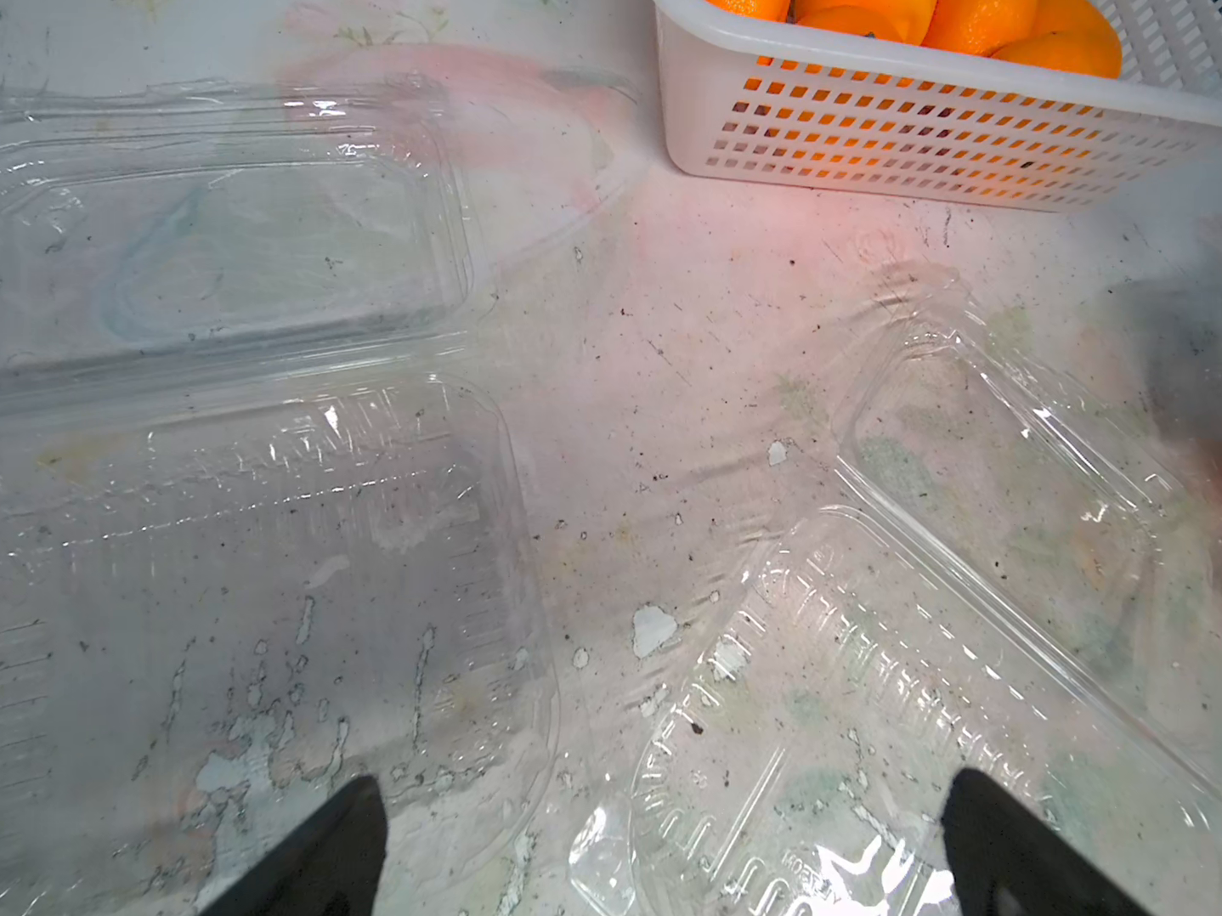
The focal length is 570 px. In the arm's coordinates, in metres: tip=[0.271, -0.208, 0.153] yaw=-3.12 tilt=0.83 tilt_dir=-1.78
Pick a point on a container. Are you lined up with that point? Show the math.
Container: pixel (205, 595)
Going straight down, the gripper lands at: (579, 712)
Offset right in the picture ~ -0.140 m
Offset up in the picture ~ 0.041 m
Picture right, in the arm's axes = (cos(yaw), sin(yaw)) = (cos(-3.12), sin(-3.12)) = (-1.000, -0.022)
Picture up, in the arm's axes = (-sin(yaw), cos(yaw)) = (0.022, -1.000)
Move = offset right * picture right + offset up * picture up = -0.140 * (-1.000, -0.022) + 0.041 * (0.022, -1.000) = (0.141, -0.038) m
Target = tip + move = (0.271, -0.208) + (0.141, -0.038) = (0.412, -0.246) m
Distance to move = sqrt(0.141**2 + (-0.038)**2) = 0.146 m
Lined up (within 0.02 m)? 0.146 >= 0.02, so no
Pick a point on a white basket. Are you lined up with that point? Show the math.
White basket: pixel (800, 106)
Going straight down, the gripper lands at: (579, 712)
Offset right in the picture ~ 0.082 m
Offset up in the picture ~ 0.240 m
Picture right, in the arm's axes = (cos(yaw), sin(yaw)) = (cos(-3.12), sin(-3.12)) = (-1.000, -0.022)
Picture up, in the arm's axes = (-sin(yaw), cos(yaw)) = (0.022, -1.000)
Move = offset right * picture right + offset up * picture up = 0.082 * (-1.000, -0.022) + 0.240 * (0.022, -1.000) = (-0.077, -0.242) m
Target = tip + move = (0.271, -0.208) + (-0.077, -0.242) = (0.194, -0.450) m
Distance to move = sqrt((-0.077)**2 + (-0.242)**2) = 0.254 m
Lined up (within 0.02 m)? 0.254 >= 0.02, so no
